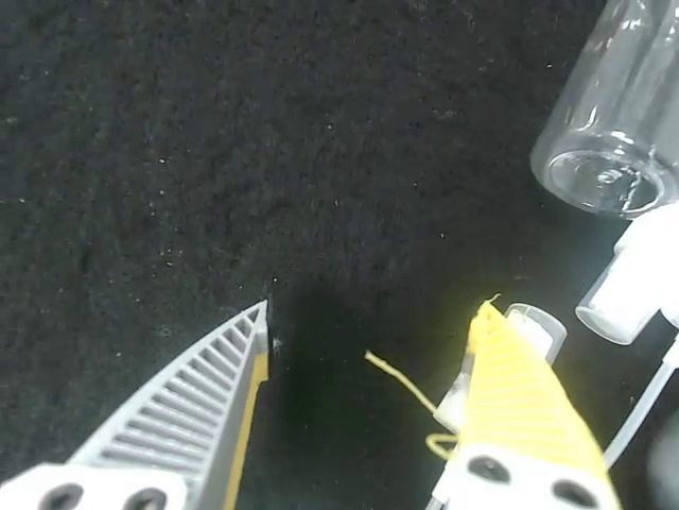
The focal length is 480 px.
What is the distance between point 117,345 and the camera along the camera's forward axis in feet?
0.453

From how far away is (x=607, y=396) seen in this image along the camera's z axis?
147 mm

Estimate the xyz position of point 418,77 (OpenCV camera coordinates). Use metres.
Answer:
(0.030, -0.056, 0.160)

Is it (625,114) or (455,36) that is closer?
(625,114)

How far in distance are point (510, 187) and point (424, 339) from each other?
0.056 meters

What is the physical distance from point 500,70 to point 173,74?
0.107 m

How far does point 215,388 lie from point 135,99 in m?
0.100

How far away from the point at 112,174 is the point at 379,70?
9.0 cm

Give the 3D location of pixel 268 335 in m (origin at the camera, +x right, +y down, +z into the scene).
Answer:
(-0.017, 0.026, 0.141)

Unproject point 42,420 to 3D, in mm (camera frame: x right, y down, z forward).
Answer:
(-78, 47, 133)

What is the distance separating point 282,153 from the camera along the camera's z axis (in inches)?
5.97

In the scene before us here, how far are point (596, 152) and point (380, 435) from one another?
0.097m

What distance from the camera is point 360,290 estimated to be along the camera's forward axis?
147 mm

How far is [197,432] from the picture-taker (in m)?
0.082

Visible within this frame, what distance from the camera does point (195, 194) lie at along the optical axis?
0.483 feet

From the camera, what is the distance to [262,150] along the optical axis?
0.151 metres

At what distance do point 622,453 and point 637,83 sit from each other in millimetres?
106

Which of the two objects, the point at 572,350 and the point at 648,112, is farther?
the point at 572,350

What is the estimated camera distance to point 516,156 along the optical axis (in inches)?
6.21

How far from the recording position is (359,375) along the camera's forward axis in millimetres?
142
